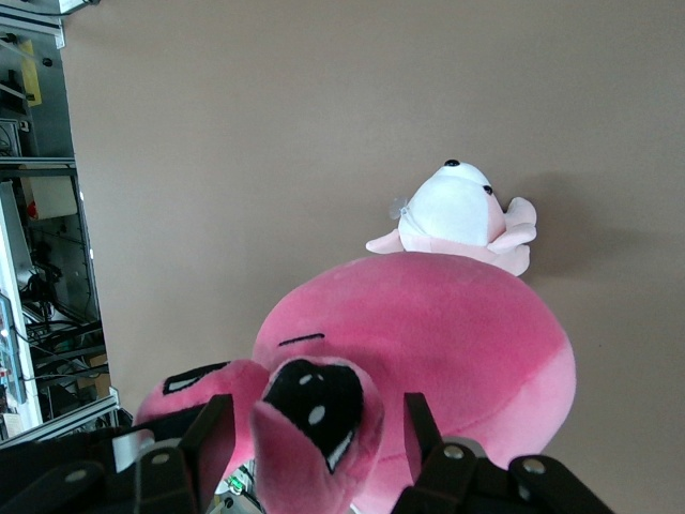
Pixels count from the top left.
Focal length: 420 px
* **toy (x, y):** x=429, y=331
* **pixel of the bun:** No bun visible.
